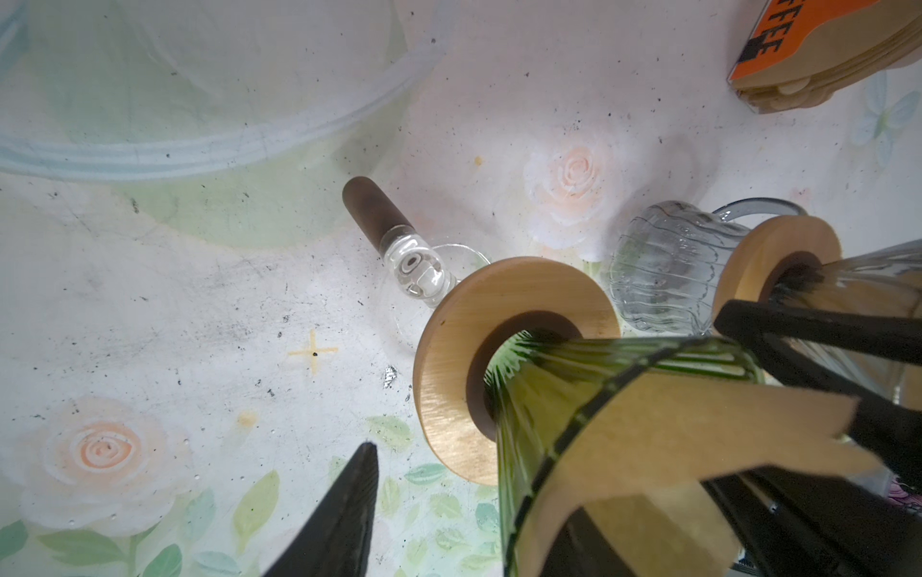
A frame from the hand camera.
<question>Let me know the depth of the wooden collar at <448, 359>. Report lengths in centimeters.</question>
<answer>13.0 centimeters</answer>
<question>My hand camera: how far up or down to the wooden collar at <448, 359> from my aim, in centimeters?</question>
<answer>up 0.2 centimeters</answer>
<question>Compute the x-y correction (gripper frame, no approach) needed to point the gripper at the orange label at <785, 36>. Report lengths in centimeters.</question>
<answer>right 27.7 centimeters / up 13.3 centimeters</answer>
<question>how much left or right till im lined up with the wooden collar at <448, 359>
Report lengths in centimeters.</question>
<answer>right 0.1 centimeters</answer>
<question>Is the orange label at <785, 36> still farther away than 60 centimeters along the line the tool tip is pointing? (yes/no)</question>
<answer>no</answer>
